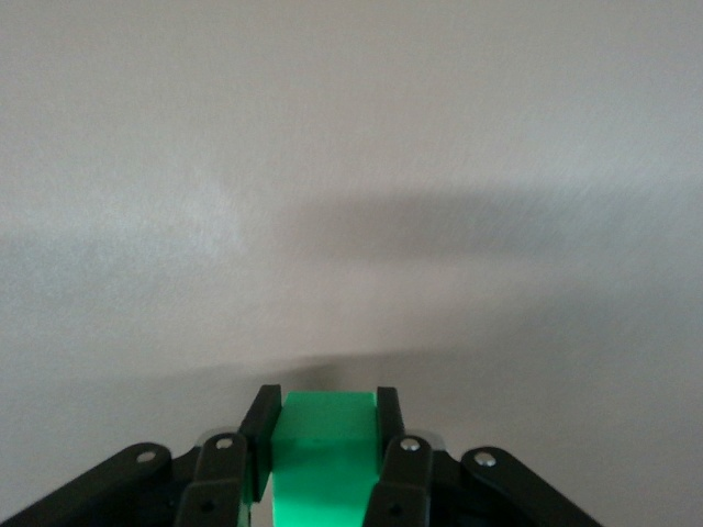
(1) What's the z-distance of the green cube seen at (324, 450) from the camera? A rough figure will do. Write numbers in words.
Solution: five inches
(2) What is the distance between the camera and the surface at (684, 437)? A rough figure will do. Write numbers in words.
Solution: eight inches
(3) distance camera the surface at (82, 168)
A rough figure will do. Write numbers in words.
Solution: seven inches
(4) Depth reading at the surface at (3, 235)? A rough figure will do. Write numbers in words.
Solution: seven inches
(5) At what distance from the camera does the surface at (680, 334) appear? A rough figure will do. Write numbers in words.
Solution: eight inches
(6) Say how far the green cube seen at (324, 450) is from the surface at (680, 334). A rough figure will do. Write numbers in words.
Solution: seven inches
